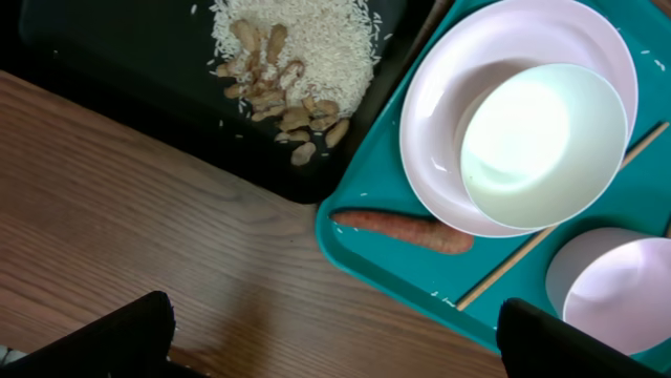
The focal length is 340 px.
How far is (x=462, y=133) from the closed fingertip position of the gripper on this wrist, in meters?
0.192

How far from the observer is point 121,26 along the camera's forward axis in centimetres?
24.9

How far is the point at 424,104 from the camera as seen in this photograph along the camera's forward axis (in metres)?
0.260

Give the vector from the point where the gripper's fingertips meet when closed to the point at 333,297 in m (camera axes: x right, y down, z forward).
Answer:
(-0.002, 0.072, 0.240)

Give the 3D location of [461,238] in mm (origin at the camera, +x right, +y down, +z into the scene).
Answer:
(106, 42, 289)

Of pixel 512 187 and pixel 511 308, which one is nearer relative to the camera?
pixel 511 308

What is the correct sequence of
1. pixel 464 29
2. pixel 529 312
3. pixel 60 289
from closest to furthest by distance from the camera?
pixel 529 312 < pixel 464 29 < pixel 60 289

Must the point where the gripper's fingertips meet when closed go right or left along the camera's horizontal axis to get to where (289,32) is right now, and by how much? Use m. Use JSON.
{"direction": "left", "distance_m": 0.033}

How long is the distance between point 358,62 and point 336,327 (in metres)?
0.253

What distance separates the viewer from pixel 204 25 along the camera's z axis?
250 mm

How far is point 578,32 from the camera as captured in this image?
251 millimetres

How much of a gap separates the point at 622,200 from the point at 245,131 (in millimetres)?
343

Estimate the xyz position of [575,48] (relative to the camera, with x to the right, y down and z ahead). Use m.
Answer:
(0.183, -0.108, 0.259)

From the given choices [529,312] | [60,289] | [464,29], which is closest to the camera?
[529,312]

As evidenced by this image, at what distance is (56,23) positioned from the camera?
24.7 centimetres

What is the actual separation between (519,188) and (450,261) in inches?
3.61

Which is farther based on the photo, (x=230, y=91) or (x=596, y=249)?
(x=596, y=249)

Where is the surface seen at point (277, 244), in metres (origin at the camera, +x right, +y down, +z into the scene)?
(-0.055, 0.050, 0.314)

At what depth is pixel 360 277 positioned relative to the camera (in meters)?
0.313

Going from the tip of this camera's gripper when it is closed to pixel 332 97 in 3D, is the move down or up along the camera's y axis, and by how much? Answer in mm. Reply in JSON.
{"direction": "up", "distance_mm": 106}

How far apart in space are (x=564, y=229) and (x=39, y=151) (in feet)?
1.531

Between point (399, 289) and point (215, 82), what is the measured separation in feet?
0.797

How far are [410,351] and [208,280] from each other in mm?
222

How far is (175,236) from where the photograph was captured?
0.308 meters

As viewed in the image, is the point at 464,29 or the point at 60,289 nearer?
the point at 464,29

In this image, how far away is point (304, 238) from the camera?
1.030 feet

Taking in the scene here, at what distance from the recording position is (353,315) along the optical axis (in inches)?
13.53
